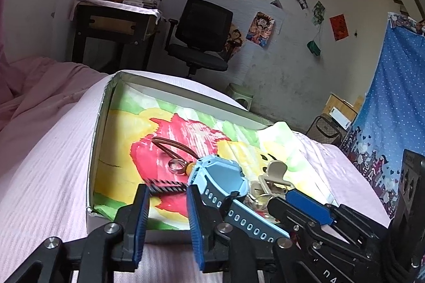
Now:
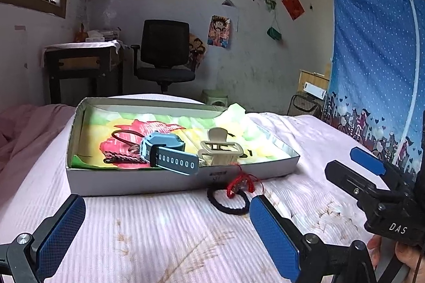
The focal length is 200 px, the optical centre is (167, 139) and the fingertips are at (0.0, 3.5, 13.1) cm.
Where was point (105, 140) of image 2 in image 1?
[138, 141]
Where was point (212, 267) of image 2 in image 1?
out of view
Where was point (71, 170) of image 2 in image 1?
[92, 217]
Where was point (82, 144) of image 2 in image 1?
[107, 141]
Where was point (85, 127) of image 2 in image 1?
[112, 113]
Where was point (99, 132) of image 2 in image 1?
[130, 125]
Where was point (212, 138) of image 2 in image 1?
[271, 173]
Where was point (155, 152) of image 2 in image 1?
[226, 206]
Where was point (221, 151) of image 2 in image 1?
[278, 193]
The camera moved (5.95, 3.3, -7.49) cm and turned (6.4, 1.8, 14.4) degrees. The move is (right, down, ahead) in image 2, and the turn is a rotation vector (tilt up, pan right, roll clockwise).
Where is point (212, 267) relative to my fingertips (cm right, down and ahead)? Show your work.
Match in image 1: out of view, so can't triangulate
Depth ≈ 12.5 cm
Right of the camera ≈ 3.3 cm
Down from the camera ≈ 9.6 cm
Offset = (right, down, depth) - fingertips = (3.3, 9.6, 12.5) - (0.0, 3.5, 13.1) = (3.3, 6.1, -0.6) cm
If I closed now, would that point be between the fingertips? no
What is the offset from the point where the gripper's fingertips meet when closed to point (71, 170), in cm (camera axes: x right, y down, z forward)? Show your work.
Match in image 1: (92, 217)
Lens distortion: large, but it mostly cancels out here
Without the rotation = (92, 217) rotated by (-6.4, -1.8, -14.4) degrees = (107, 263)
Parallax in y = 263 - 170 = 93 px
Pixels from centre = 263 - 139 = 124 px
Depth = (focal length * move down - pixels from centre * move ahead) / parallax = (200 * 3.3 - 124 * (-7.49)) / 93 = (660 - (-928.76)) / 93 = 1588.76 / 93 = 17.1 cm
Right of the camera ≈ -9.0 cm
Down from the camera ≈ 2.9 cm
Offset = (right, down, depth) - fingertips = (-9.0, 2.9, 17.1) - (0.0, 3.5, 13.1) = (-9.0, -0.6, 4.0) cm
If I closed now, would that point be between the fingertips? no
